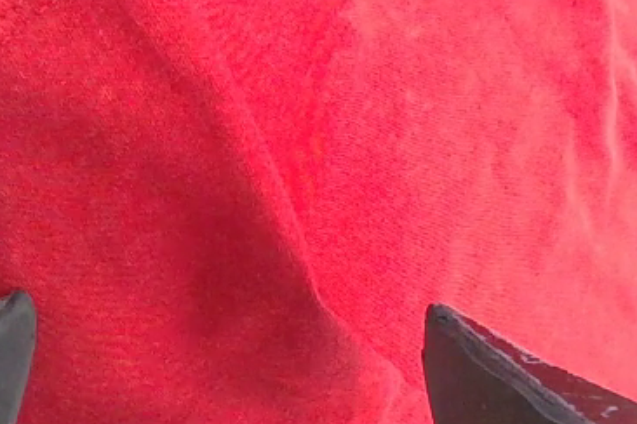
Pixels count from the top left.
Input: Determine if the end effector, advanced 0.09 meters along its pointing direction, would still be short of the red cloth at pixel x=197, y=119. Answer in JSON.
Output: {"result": false}
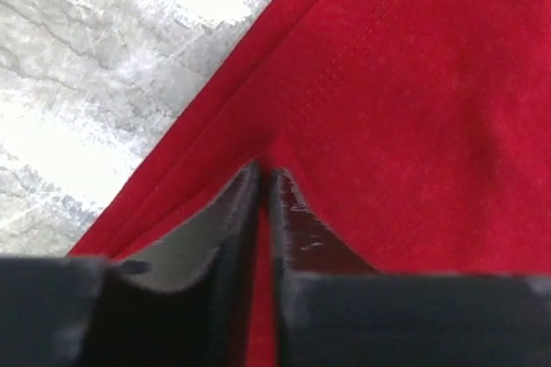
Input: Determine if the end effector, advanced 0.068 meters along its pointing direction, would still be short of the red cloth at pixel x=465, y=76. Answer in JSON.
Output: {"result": false}
